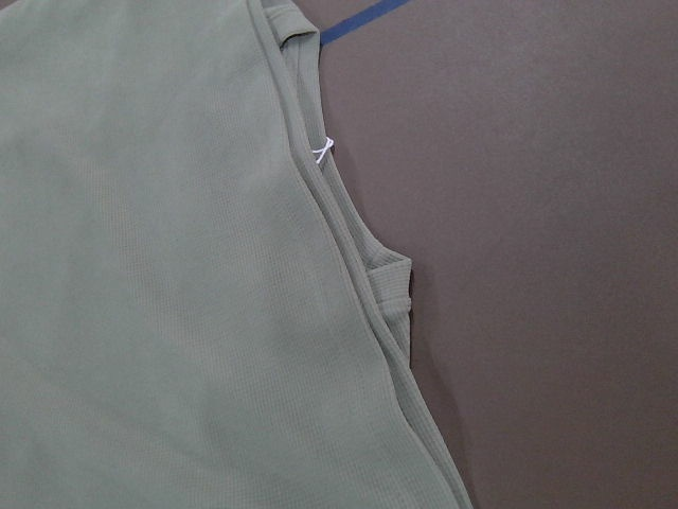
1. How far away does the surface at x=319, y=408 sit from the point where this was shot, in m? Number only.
0.248
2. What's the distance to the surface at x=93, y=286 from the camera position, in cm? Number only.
32.3
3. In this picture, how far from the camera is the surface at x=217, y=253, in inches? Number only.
11.5
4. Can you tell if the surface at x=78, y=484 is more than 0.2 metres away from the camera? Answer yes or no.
Yes.
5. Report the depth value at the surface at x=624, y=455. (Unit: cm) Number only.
19.9
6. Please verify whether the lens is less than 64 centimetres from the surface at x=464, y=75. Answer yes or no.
Yes.
